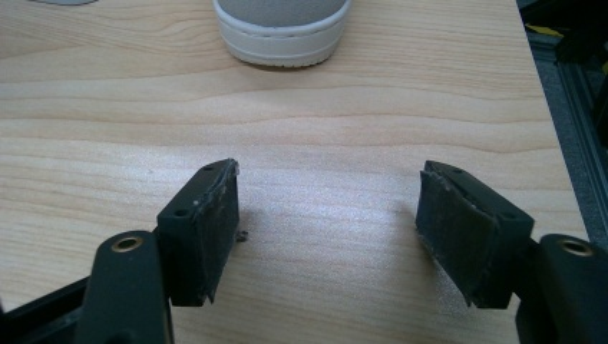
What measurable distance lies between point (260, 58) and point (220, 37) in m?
0.03

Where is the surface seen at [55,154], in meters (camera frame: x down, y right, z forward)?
(-0.007, -0.096, 0.119)

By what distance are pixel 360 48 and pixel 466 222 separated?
0.10m

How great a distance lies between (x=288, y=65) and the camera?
0.445ft

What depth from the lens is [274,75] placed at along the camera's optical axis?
14.0 cm

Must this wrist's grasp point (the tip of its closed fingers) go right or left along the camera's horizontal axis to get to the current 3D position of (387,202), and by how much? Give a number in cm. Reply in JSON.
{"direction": "right", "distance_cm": 2.1}

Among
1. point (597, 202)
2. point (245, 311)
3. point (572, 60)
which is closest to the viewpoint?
point (245, 311)

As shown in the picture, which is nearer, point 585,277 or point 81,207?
point 585,277

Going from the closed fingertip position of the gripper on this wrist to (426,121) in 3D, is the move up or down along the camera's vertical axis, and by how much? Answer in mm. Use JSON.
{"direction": "up", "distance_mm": 27}

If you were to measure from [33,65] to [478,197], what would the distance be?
187 millimetres

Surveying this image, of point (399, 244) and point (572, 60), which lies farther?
point (572, 60)

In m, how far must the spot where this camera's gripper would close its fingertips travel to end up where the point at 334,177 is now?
0.006

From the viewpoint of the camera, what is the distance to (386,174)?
0.12m

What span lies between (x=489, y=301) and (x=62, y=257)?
4.89 inches

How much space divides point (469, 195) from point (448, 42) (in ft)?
0.36

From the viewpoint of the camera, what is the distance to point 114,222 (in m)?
0.11

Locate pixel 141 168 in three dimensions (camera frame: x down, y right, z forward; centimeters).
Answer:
(-0.1, -6.1, 11.7)

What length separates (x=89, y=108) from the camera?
5.13 inches

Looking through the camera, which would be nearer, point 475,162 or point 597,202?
point 475,162

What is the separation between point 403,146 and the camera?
122 millimetres

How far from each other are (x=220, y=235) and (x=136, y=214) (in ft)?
0.17

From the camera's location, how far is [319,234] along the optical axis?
0.10 meters

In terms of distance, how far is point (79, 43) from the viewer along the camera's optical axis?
0.15 meters

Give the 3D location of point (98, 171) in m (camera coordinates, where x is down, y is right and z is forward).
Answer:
(0.000, -0.077, 0.116)

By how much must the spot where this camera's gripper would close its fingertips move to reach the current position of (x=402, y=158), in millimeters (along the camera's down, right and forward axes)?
(-12, 29, 7)

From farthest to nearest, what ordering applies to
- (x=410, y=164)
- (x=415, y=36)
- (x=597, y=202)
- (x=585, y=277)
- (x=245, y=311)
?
1. (x=597, y=202)
2. (x=415, y=36)
3. (x=410, y=164)
4. (x=245, y=311)
5. (x=585, y=277)

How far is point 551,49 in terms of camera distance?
3.491 feet
